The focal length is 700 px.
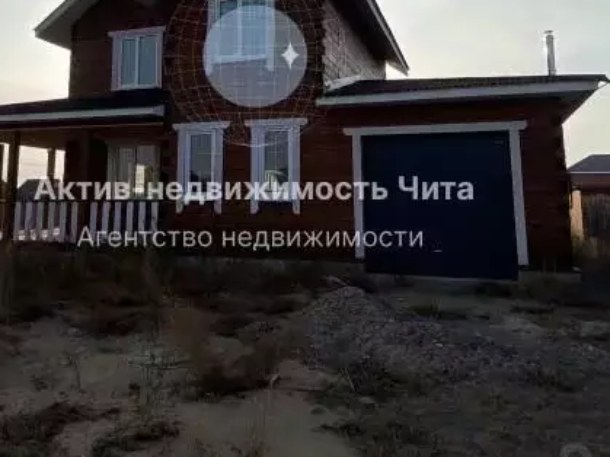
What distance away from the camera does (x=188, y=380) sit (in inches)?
257

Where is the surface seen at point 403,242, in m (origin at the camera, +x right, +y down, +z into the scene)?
(1.71, 0.16, 12.69)

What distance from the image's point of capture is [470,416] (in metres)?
5.76

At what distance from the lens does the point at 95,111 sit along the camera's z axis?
13.6 metres

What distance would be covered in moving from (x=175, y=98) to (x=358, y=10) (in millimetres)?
4772

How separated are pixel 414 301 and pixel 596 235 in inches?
548

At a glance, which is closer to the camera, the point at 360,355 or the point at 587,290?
the point at 360,355

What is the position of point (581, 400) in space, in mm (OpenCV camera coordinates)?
(2241, 1351, 6232)

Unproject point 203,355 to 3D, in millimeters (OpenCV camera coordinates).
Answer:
(-949, 1114, 6592)

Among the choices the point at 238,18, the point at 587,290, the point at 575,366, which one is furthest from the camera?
the point at 238,18

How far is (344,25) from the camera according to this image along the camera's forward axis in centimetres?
1500

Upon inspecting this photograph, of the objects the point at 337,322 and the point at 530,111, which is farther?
the point at 530,111

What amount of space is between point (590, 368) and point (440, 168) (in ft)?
18.6

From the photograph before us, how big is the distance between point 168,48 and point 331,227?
5.40 meters

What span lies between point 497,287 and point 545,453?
22.4 feet

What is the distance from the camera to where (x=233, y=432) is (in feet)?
17.6

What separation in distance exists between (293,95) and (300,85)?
0.24 metres

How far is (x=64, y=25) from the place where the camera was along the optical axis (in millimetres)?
16141

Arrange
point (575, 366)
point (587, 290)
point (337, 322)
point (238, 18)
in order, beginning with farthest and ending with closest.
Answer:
point (238, 18) → point (587, 290) → point (337, 322) → point (575, 366)

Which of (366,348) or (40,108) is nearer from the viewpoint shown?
(366,348)

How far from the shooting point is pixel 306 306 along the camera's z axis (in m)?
9.89

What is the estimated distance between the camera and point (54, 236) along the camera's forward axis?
14757 mm

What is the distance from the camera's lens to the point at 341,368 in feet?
23.2
